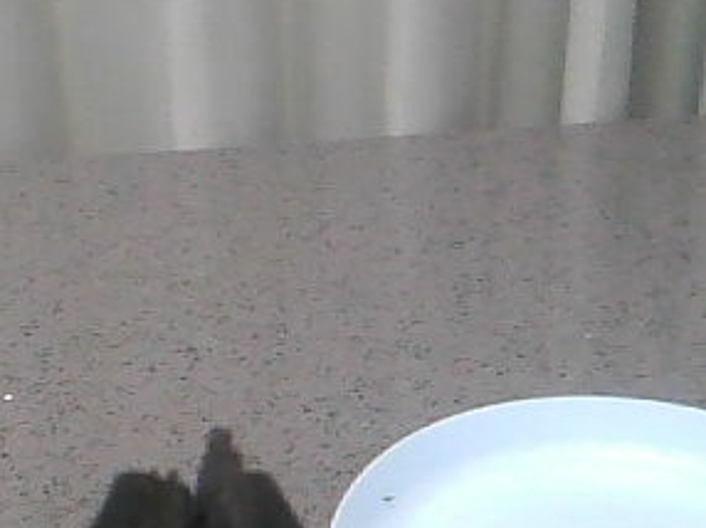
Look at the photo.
Quick one: depth of the spot at pixel [455, 477]?
Answer:
around 442 mm
The spot at pixel [159, 319] is how far from the camera?
Answer:
around 551 mm
Tell me how far into the scene the spot at pixel [475, 25] sits, measured from the camera.
Answer:
around 752 mm
Is the spot at pixel [391, 240] or the spot at pixel [50, 87] the nearer one?
Answer:
the spot at pixel [391, 240]
Does the gap between the lens and the spot at pixel [465, 289] exceed 440 mm? Answer yes or no.
Answer:
yes
Determine whether the spot at pixel [534, 210] is positioned at a distance of less than 460 mm from the camera. Answer yes or no.
Answer:
no
